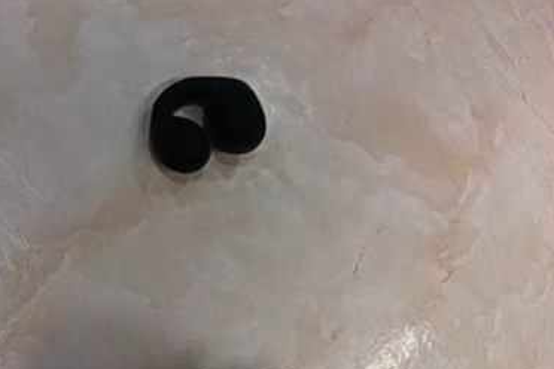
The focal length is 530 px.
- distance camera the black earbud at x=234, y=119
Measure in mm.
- 120 millimeters
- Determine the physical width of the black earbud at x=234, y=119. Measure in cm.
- 1.7 centimeters
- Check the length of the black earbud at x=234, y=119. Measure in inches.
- 1.1 inches
